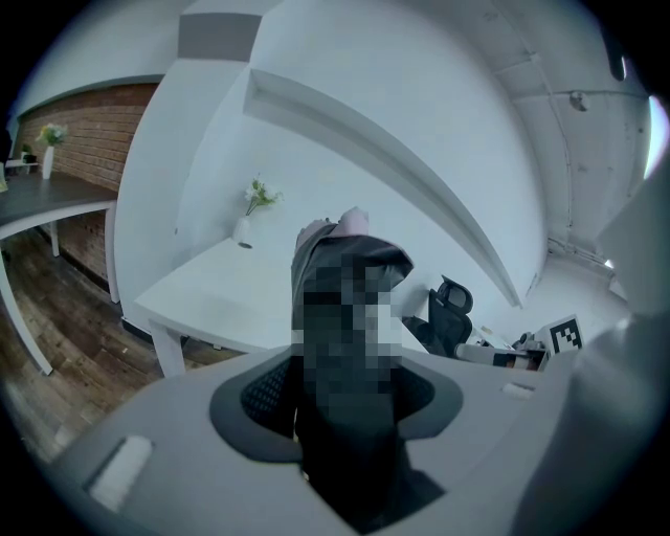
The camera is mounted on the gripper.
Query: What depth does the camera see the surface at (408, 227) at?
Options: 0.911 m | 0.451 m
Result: 0.911 m
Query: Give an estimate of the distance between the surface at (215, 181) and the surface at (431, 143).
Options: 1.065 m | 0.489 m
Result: 1.065 m
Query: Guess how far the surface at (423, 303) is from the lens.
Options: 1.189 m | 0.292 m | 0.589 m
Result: 1.189 m
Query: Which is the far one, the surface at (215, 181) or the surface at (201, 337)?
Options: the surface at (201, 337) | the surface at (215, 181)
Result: the surface at (215, 181)
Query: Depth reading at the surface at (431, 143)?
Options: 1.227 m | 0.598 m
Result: 0.598 m
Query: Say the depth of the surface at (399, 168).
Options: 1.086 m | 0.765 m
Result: 0.765 m
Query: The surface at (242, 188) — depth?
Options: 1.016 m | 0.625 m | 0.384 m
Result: 0.625 m
